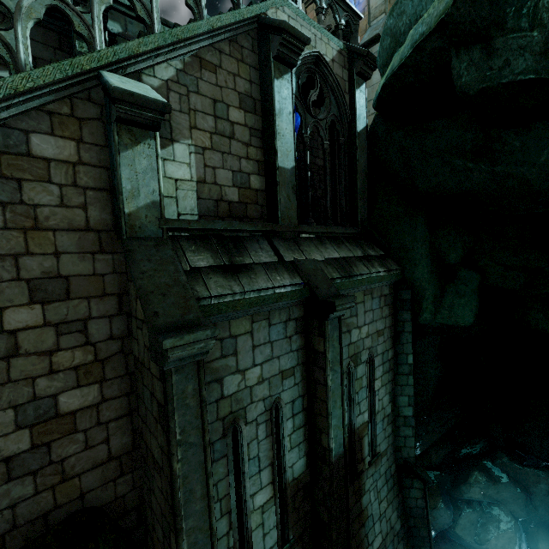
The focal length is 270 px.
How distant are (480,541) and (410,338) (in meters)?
12.8

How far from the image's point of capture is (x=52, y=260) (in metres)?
3.88

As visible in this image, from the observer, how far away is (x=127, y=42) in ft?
14.0

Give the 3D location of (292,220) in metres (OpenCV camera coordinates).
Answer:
(0.41, -1.26, 6.34)

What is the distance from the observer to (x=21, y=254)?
3.67 meters

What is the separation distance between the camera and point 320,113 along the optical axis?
7633mm

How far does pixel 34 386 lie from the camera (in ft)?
12.4

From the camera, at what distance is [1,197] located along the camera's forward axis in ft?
11.6

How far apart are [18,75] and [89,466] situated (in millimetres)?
5523

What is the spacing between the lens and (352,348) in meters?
7.00

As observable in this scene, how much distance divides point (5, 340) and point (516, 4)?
26.1ft

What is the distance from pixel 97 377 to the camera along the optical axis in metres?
4.25

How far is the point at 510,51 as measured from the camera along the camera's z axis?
3818mm

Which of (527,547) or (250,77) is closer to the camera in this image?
(250,77)

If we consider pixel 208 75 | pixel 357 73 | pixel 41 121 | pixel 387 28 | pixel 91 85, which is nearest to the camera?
pixel 41 121

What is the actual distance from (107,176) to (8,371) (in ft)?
9.90

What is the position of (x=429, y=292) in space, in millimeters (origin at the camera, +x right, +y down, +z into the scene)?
(4506, 512, 7988)

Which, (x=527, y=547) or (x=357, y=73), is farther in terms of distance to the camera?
(x=527, y=547)

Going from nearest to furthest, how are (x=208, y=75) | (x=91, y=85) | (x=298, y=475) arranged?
(x=91, y=85) → (x=208, y=75) → (x=298, y=475)

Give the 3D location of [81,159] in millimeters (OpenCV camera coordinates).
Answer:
(-2866, -1696, 4066)

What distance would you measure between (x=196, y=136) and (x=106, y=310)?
3503 millimetres

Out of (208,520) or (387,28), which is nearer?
(208,520)

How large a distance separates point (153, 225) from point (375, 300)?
19.6ft
